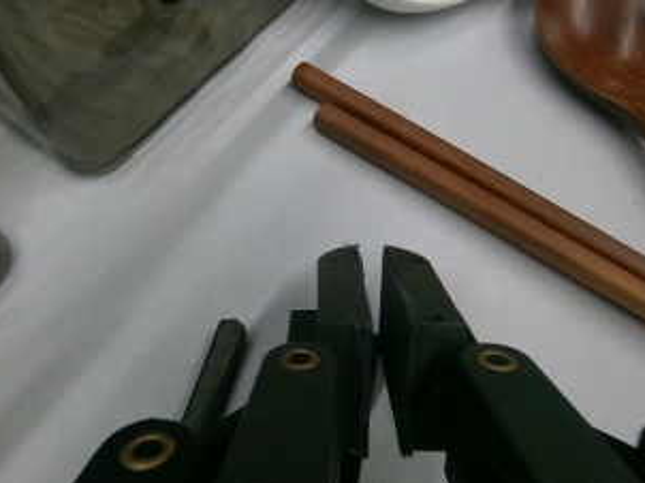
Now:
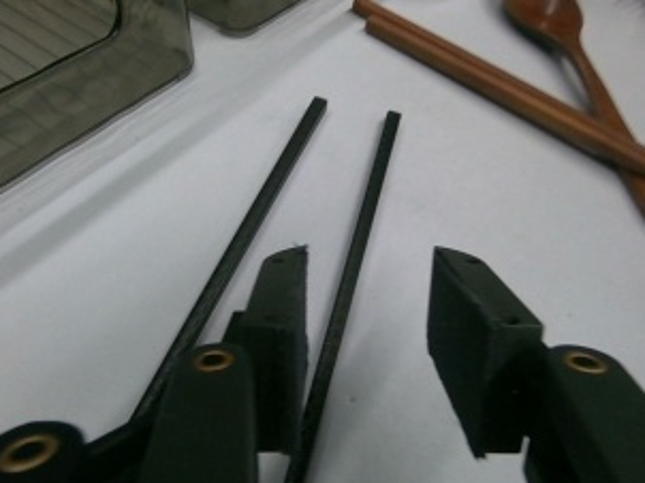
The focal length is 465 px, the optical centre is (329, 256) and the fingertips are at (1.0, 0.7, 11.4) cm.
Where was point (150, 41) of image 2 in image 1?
out of view
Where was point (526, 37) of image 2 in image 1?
[581, 100]
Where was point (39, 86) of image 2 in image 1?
out of view
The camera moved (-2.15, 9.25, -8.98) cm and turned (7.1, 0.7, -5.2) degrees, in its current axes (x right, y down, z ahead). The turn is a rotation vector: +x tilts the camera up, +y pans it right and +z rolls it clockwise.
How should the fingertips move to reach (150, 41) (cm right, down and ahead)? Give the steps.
In image 1: out of view, so can't triangulate
Depth ≈ 17.6 cm
Right of the camera = (x − centre x) × depth / focal length = (150 − 329) × 17.6 / 465 = -6.8 cm
Down from the camera = (y − centre y) × depth / focal length = (41 − 256) × 17.6 / 465 = -8.1 cm
From the fingertips = (right, down, depth) − fingertips = (-6.8, -8.1, 17.6) − (1.0, 0.7, 11.4) = (-7.8, -8.8, 6.2) cm
If I closed now, would that point be between the fingertips? no
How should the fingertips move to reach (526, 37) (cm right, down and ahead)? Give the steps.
In image 1: (581, 100)
Lens distortion: small
Without the rotation = (581, 100) rotated by (-7.1, -0.7, 5.2) degrees = (576, 185)
Parallax in y = 185 − 37 = 148 px
Pixels from centre = 185 − 256 = -71 px
Depth = (focal length × move down − pixels from centre × move ahead) / parallax = (465 × 9.25 − (-71) × (-8.98)) / 148 = (4301.25 − 637.58) / 148 = 3663.67 / 148 = 24.8 cm
Right of the camera ≈ 10.6 cm
Down from the camera ≈ -11.7 cm
From the fingertips = (right, down, depth) − fingertips = (10.6, -11.7, 24.8) − (1.0, 0.7, 11.4) = (9.6, -12.4, 13.4) cm
If I closed now, would that point be between the fingertips? no
